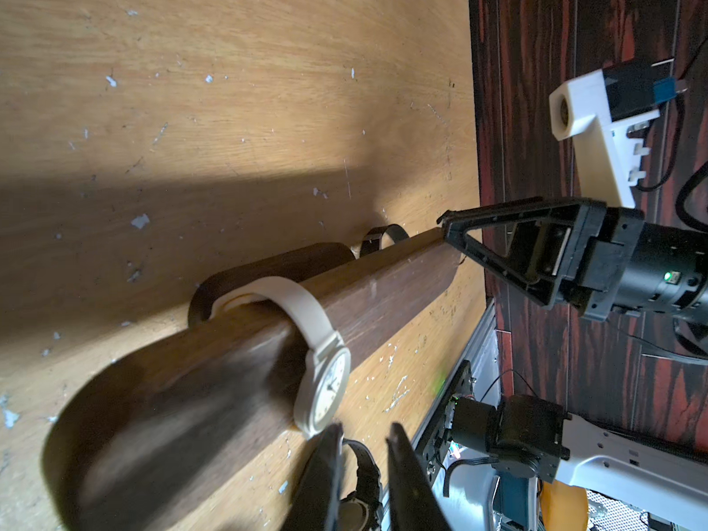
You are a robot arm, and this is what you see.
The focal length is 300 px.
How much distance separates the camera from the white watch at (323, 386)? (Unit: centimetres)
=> 10.6 cm.
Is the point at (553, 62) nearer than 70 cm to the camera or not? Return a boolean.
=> True
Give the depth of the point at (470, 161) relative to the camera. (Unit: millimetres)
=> 519 mm.
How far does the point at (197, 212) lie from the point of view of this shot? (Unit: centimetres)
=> 16.4 cm.
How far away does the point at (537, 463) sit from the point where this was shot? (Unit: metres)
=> 0.346 m.
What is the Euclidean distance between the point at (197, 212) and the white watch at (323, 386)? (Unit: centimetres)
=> 11.6 cm.
